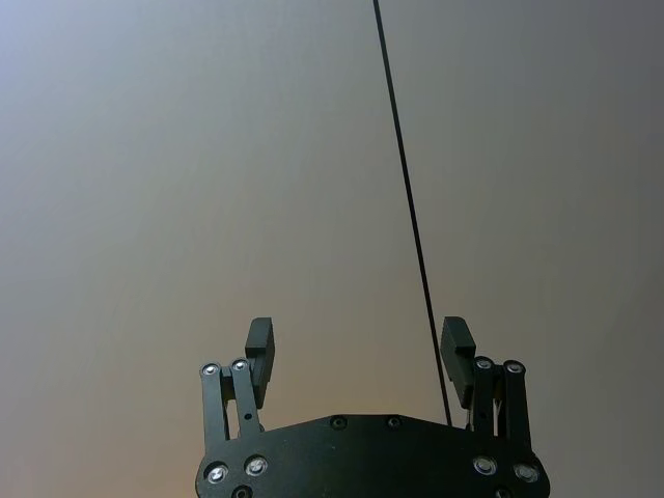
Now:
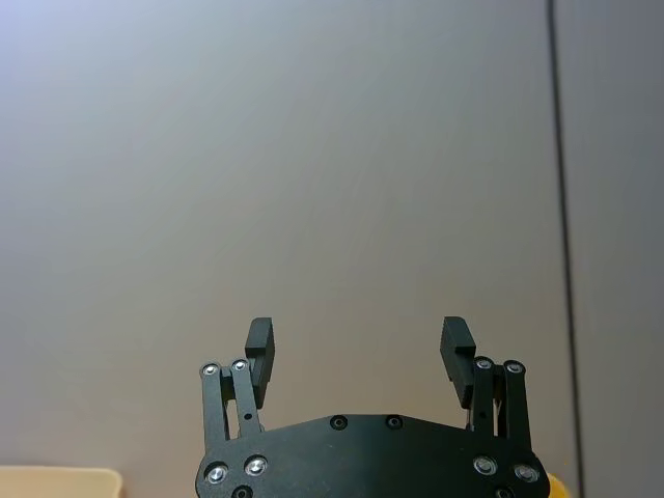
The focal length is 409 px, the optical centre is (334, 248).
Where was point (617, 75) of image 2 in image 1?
[435, 91]
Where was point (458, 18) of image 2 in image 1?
[299, 41]
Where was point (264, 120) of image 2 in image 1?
[123, 141]
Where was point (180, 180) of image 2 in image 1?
[36, 207]
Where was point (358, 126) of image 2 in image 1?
[219, 143]
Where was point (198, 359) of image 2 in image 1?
[78, 392]
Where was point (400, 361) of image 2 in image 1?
[284, 362]
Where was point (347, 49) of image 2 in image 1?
[200, 70]
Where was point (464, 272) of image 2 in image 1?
[331, 271]
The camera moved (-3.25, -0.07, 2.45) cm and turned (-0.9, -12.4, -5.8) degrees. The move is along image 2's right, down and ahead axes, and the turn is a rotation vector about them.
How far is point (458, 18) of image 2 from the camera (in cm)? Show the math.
In image 1: (299, 41)
Lens distortion: small
Corrected for the turn = (299, 41) rotated by (0.9, 12.4, 5.8) degrees = (410, 33)
Shift in x = 410 - 458 = -48 px
Pixels from centre = 410 - 334 = 76 px
Depth = (focal length × move right - pixels from centre × move ahead) / shift = (409 × (-3.25) - 76 × 2.45) / (-48) = (-1329.25 - 186.2) / (-48) = -1515.45 / (-48) = 31.6 cm
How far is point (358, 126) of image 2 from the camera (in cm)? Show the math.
In image 1: (219, 143)
Lens distortion: small
Corrected for the turn = (219, 143) rotated by (0.9, 12.4, 5.8) degrees = (321, 133)
Shift in x = 321 - 358 = -37 px
Pixels from centre = 321 - 334 = -13 px
Depth = (focal length × move right - pixels from centre × move ahead) / shift = (409 × (-3.25) - (-13) × 2.45) / (-37) = (-1329.25 - (-31.85)) / (-37) = -1297.4 / (-37) = 35.1 cm
